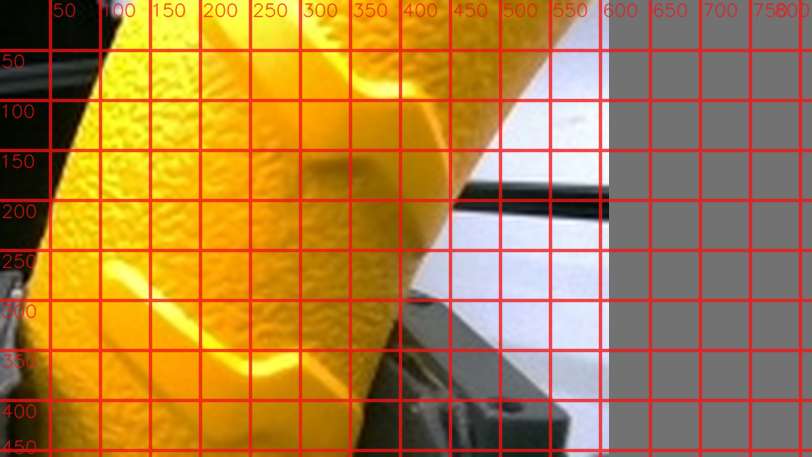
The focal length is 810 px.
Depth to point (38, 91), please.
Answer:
approx. 1.285 m
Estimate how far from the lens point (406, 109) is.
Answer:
approx. 0.075 m
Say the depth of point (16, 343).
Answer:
approx. 0.085 m
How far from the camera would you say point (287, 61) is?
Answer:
approx. 0.073 m
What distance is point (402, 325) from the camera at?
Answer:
approx. 0.094 m
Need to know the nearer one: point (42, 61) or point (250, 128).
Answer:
point (250, 128)
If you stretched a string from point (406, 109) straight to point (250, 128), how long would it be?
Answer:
approx. 0.013 m
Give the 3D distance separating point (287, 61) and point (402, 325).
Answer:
approx. 0.035 m
